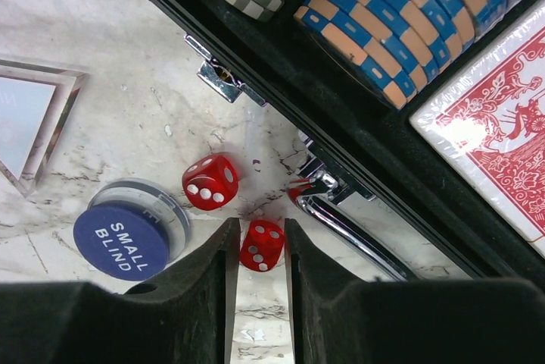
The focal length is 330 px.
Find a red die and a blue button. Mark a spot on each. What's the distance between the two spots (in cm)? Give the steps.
Red die: pixel (261, 245), depth ≈ 15.5 cm
Blue button: pixel (123, 239), depth ≈ 15.9 cm
Gap in the image plane ≈ 6.7 cm
Depth gap = 15.9 - 15.5 = 0.4 cm
Straight-line distance = √(gap in the image plane² + depth gap²) = √(6.7² + 0.4²) = 6.7 cm
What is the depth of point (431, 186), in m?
0.11
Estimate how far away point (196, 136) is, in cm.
13.9
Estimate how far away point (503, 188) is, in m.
0.11
